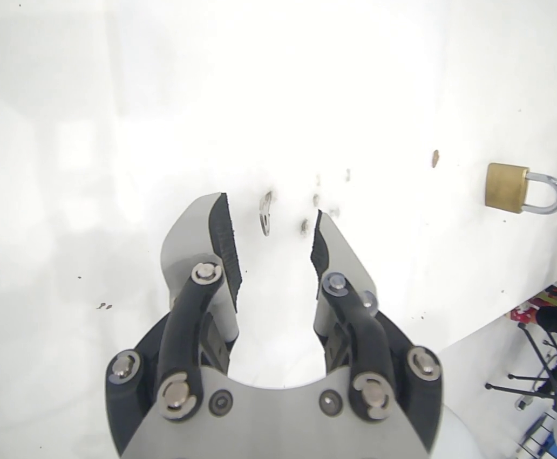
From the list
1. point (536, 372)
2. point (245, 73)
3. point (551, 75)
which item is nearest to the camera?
point (245, 73)

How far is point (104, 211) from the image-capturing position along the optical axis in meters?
0.13

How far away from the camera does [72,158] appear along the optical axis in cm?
11.4

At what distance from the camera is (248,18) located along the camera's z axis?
0.400ft

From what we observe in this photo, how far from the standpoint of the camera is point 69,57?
10.2 cm

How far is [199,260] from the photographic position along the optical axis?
95mm

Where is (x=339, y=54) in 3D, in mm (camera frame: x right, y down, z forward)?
(36, -104, 146)

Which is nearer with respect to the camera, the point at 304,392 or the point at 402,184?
the point at 304,392

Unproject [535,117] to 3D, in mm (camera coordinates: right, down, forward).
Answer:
(274, -119, 247)

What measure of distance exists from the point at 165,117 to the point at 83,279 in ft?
0.31

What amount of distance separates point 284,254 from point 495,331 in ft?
8.73

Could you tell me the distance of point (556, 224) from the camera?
1.145 feet

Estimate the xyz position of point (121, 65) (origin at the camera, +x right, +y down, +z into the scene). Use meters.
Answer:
(-0.070, -0.073, 0.110)

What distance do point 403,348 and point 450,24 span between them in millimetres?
227

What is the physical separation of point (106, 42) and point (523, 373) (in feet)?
13.81

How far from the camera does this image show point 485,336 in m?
1.95

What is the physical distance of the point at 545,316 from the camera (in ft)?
5.17

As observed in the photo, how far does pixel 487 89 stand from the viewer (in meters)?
0.21

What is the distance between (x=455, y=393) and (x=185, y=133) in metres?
2.85

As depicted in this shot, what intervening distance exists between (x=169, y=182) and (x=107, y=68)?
0.184 ft

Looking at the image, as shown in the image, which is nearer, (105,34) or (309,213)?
(105,34)

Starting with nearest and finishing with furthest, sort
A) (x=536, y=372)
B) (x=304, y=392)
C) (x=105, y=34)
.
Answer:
(x=304, y=392), (x=105, y=34), (x=536, y=372)

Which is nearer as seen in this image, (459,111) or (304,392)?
(304,392)
